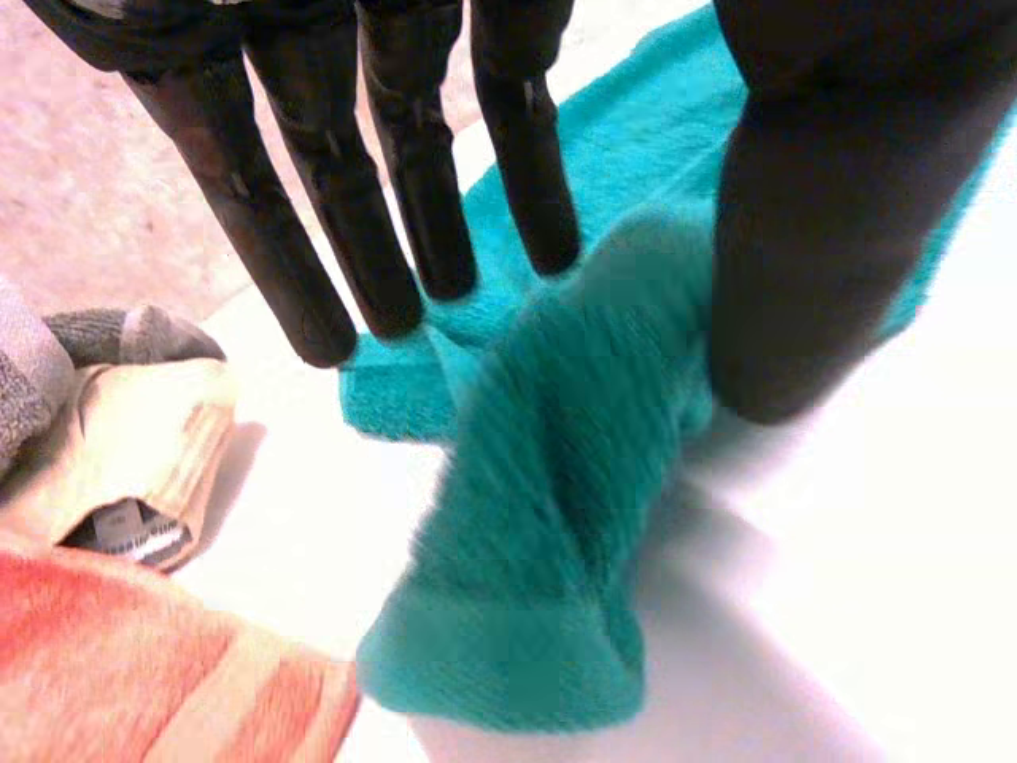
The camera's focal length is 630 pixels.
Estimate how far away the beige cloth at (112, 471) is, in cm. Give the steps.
Real span ~ 8.5 cm
Edge pixels: (96, 549), (136, 366)
Apparent span = sqrt((136 - 96)**2 + (549 - 366)**2) = 187 px
Depth = focal length * real span / apparent span = 630 * 8.5 / 187 = 28.6 cm
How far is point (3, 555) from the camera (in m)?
0.26
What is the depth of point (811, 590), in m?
0.14
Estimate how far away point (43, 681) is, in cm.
24.5
